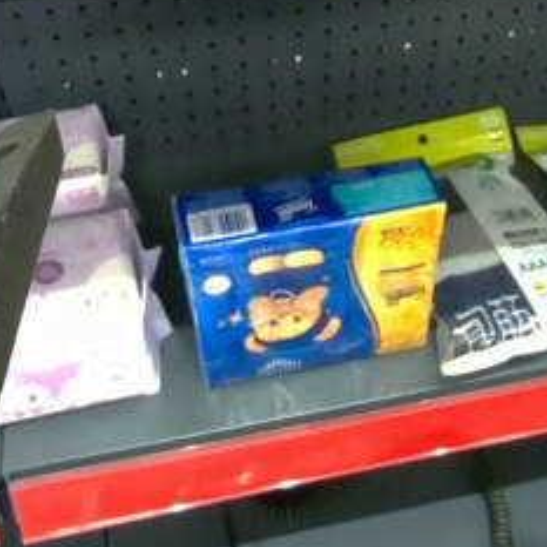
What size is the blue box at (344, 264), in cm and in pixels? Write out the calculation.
Physical size ≈ 16.1 cm
Edges: (189, 292), (441, 247)
Size in the image = sqrt((441 - 189)^2 + (292 - 247)^2) = 256 px
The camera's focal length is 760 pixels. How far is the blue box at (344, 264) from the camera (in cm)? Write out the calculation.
Depth = focal length * physical size / size in the image = 760 * 16.1 / 256 = 47.8 cm
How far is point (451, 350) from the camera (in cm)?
52.7
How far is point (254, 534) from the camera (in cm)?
84.0
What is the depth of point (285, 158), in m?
0.703
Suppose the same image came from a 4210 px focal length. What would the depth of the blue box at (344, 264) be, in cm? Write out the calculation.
Depth = focal length * physical size / size in the image = 4210 * 16.1 / 256 = 264.8 cm
